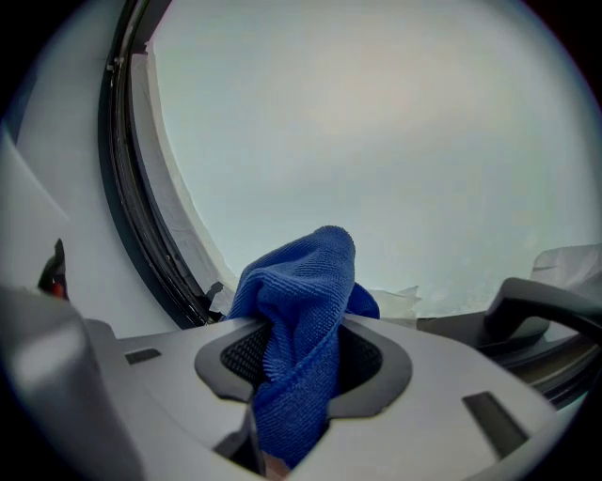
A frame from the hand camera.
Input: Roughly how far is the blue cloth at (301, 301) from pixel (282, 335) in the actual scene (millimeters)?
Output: about 31 mm
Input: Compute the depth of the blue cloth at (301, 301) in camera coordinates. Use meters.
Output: about 0.079 m
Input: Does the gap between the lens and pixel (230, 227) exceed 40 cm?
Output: no
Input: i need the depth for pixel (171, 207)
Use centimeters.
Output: about 20.2 cm
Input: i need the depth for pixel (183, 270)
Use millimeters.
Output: about 223 mm
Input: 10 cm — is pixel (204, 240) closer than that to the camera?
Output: no
